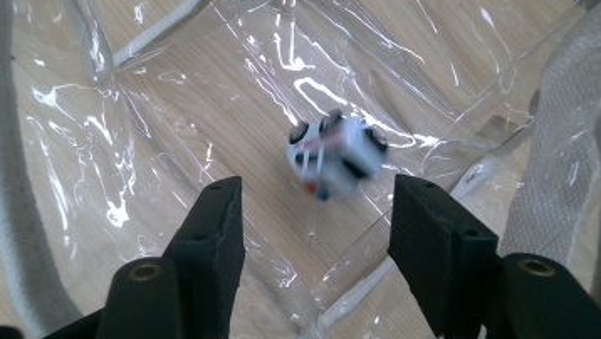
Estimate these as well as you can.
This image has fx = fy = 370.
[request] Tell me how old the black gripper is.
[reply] Can't tell from the photo.
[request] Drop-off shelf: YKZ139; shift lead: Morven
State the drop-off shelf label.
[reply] YKZ139
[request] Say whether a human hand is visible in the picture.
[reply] No, there isn't one.
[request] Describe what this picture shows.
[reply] A small, blurry white toy car with black wheels is seen over crinkled clear plastic on a wood-grain surface.
[request] Which is closer to the camera if you compare the small white toy car at (x=336, y=156) and the surface at (x=250, y=19)?
[reply] the small white toy car at (x=336, y=156)
